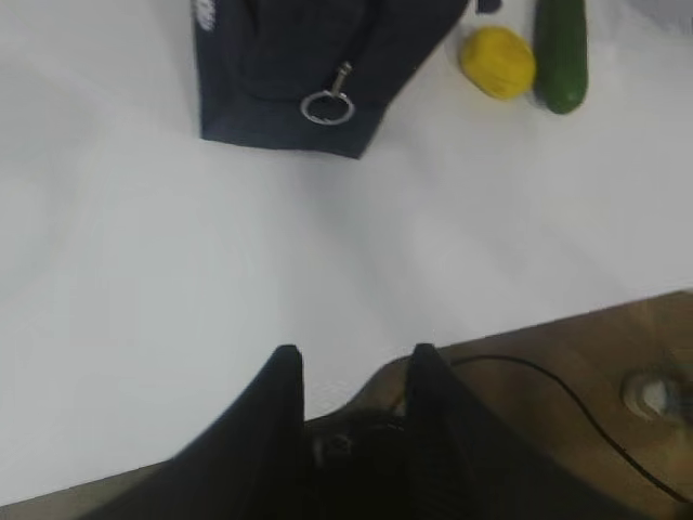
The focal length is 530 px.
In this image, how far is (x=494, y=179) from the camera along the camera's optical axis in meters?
0.448

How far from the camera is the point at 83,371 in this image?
1.084 feet

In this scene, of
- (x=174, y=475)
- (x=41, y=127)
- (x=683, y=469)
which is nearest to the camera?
(x=174, y=475)

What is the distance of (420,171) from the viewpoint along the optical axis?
1.394 ft

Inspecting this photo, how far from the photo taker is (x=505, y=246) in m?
0.445

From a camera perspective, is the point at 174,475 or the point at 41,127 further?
the point at 41,127

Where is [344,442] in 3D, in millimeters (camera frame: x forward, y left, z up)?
(379, 1, -142)

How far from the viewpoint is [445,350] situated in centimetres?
41.8

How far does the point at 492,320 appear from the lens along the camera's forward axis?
0.434 metres

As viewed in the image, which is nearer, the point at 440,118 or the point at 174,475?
the point at 174,475

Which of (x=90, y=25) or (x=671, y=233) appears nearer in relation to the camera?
(x=90, y=25)

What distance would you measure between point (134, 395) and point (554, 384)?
32.5 centimetres

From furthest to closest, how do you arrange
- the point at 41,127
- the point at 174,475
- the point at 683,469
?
the point at 683,469 > the point at 41,127 > the point at 174,475

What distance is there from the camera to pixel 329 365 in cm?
38.3

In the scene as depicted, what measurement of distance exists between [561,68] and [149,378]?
40.4 cm

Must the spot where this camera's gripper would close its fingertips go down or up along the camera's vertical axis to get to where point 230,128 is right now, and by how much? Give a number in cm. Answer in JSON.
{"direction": "up", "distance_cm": 11.0}

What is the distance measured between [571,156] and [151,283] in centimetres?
36.7

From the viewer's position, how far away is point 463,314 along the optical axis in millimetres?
426

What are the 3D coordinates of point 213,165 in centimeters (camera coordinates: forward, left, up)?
(37.0, 9.2, 5.3)

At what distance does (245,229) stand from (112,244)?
0.085 metres

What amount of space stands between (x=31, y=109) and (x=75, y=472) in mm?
224

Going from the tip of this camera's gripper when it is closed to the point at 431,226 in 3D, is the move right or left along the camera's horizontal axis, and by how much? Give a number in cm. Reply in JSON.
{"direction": "right", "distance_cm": 6.5}

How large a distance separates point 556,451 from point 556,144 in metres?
0.260

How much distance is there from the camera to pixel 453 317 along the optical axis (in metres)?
0.422

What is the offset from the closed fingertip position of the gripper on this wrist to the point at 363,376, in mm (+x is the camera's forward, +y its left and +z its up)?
(271, -10, -63)

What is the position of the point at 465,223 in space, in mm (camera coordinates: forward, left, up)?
(434, -97, 15)

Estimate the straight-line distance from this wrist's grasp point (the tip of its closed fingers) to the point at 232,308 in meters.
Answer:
0.257
